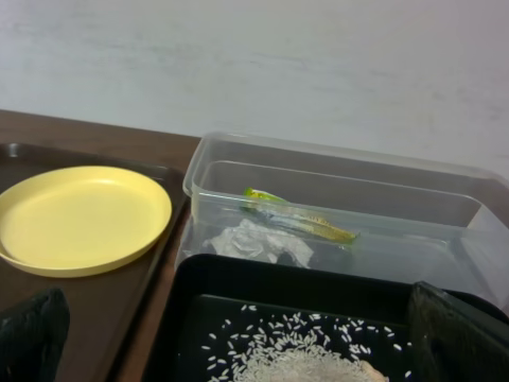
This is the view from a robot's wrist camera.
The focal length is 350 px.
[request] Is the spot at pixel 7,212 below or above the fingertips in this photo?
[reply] above
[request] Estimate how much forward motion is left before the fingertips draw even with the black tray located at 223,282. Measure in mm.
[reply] approx. 171 mm
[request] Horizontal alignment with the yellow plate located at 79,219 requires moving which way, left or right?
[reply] left
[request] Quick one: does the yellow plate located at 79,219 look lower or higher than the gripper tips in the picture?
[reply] higher
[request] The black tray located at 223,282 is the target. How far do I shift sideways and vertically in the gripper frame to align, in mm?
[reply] 7 mm left and 130 mm down
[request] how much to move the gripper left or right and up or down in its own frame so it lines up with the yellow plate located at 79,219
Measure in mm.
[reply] 168 mm left and 115 mm down
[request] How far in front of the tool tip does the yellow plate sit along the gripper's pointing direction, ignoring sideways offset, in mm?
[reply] approx. 257 mm
